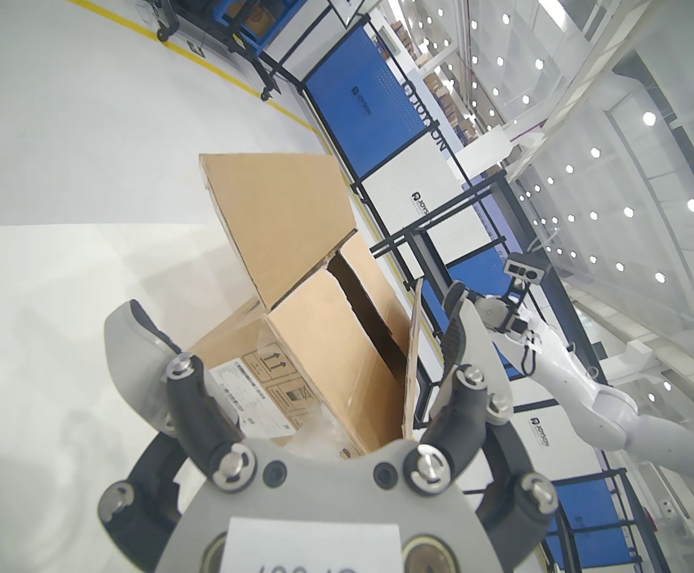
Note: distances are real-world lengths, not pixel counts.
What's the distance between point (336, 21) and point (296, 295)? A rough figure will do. 3.9 metres
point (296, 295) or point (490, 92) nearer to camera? point (296, 295)
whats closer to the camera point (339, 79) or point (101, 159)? point (101, 159)
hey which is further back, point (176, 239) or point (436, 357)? point (436, 357)
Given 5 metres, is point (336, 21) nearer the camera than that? yes
